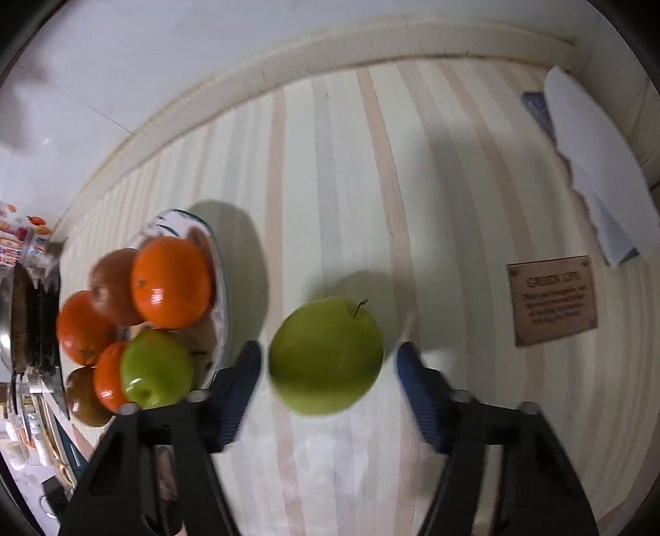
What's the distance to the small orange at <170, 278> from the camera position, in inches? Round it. 5 in
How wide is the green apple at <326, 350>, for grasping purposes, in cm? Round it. 5 cm
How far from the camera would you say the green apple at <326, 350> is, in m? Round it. 0.10 m
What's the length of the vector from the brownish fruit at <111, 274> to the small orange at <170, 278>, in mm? 68 mm
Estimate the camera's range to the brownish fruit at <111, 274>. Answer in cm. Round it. 13 cm
